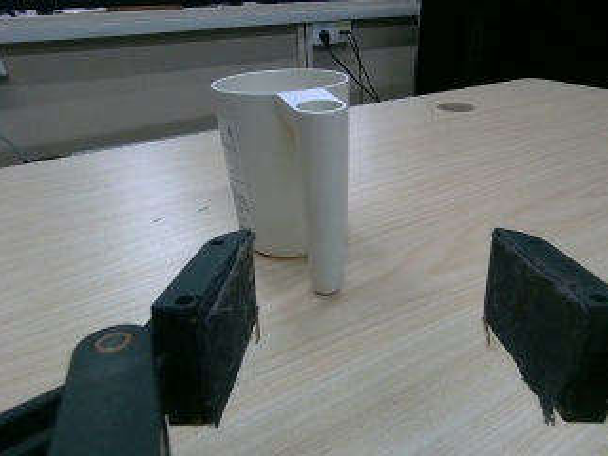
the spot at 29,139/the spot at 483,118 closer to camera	The spot at 483,118.
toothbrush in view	No.
